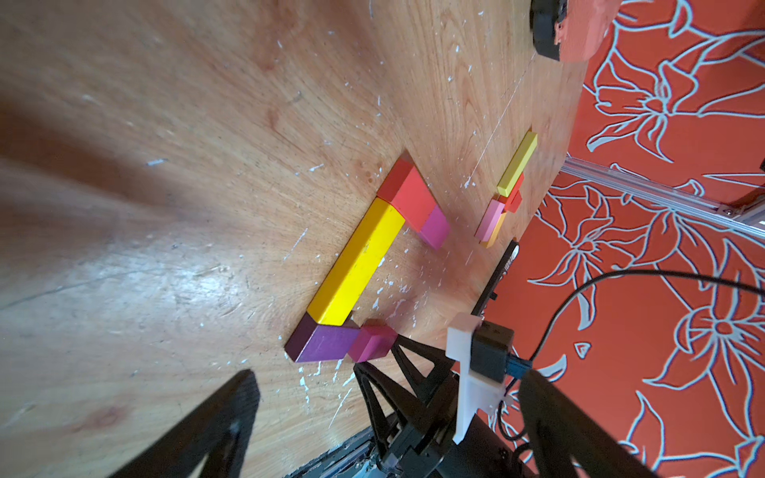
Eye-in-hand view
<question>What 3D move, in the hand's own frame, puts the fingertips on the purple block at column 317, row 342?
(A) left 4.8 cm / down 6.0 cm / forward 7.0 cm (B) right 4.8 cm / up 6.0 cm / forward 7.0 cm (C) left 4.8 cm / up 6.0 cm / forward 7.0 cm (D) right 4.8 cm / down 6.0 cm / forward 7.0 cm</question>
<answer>A</answer>
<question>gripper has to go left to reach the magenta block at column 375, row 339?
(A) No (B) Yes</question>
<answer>B</answer>
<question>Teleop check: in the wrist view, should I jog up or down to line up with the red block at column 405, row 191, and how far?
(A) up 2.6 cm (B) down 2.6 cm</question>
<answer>A</answer>
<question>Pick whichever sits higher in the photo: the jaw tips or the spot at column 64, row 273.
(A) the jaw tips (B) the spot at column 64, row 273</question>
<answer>B</answer>
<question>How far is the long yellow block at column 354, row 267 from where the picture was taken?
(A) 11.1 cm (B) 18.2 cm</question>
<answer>B</answer>
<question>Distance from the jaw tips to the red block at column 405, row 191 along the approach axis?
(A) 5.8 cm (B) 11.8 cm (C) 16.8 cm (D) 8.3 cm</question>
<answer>B</answer>
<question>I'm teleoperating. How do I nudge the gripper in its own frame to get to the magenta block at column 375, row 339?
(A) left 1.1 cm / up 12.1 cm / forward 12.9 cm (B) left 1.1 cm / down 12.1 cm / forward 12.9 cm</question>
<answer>B</answer>
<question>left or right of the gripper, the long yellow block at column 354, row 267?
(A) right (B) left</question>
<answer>B</answer>
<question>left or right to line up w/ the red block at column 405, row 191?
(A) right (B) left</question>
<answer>A</answer>
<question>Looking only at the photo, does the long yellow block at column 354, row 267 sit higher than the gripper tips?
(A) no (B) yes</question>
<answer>B</answer>
